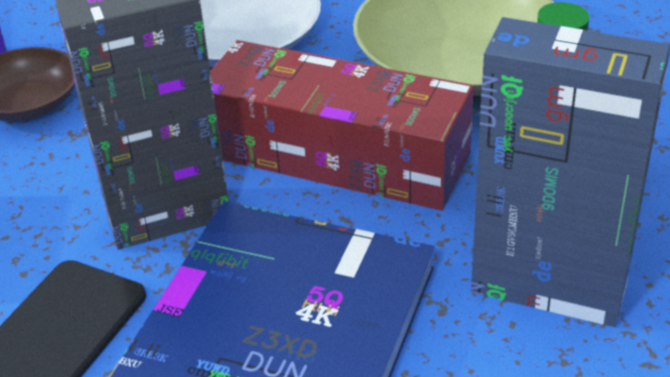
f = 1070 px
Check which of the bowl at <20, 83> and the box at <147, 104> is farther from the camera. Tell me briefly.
The bowl is the farther one.
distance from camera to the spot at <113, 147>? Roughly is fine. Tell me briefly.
Estimated at 68 cm.
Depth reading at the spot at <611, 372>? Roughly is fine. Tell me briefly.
Looks like 64 cm.
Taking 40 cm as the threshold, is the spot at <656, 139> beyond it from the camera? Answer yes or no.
yes
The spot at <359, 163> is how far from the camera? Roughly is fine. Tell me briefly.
75 cm or so.
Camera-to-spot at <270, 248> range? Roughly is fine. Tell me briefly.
Roughly 70 cm.
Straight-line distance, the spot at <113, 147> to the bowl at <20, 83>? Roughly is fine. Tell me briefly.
It comes to 24 cm.
